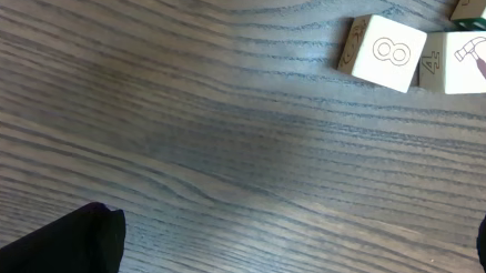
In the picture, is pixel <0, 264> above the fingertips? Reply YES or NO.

NO

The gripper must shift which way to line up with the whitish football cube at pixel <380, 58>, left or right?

right

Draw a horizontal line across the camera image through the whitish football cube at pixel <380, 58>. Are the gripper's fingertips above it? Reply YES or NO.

NO

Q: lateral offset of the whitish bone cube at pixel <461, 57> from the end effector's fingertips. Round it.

9 centimetres to the right

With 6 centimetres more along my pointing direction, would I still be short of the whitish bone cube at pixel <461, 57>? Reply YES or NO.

YES

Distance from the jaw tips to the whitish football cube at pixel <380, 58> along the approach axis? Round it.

9 centimetres

